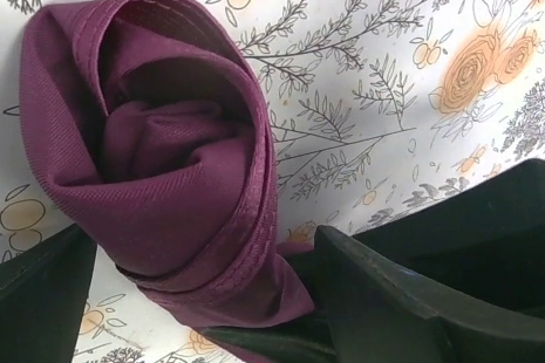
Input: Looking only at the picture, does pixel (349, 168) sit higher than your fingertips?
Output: yes
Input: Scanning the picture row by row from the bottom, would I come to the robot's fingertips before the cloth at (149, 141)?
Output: yes
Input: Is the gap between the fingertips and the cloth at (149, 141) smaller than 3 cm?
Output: no
